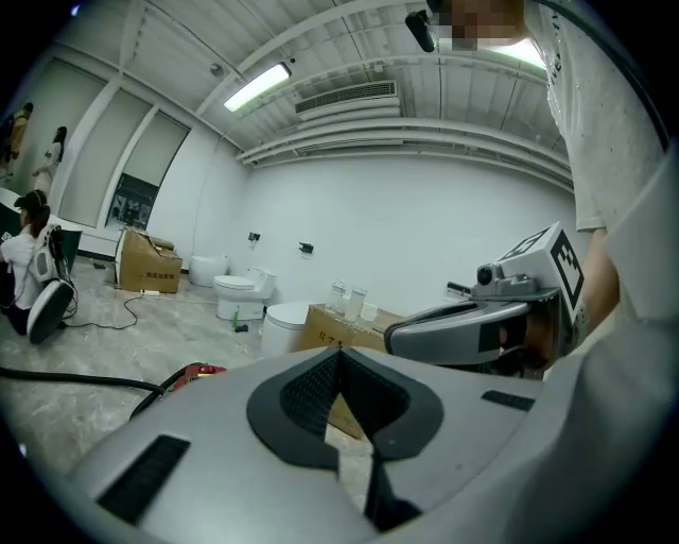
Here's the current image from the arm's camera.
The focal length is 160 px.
In this photo, of the surface at (x=295, y=294) and the surface at (x=436, y=216), the one closer to the camera is the surface at (x=436, y=216).
The estimated depth of the surface at (x=310, y=183) from the camera is 220 cm.
Checking the surface at (x=264, y=228) against the surface at (x=395, y=128), the one with less depth is the surface at (x=395, y=128).
The distance from the surface at (x=436, y=216) to the surface at (x=308, y=234) is 156 cm.
The actual distance between the surface at (x=291, y=262) and the surface at (x=295, y=294) is close to 44 cm.
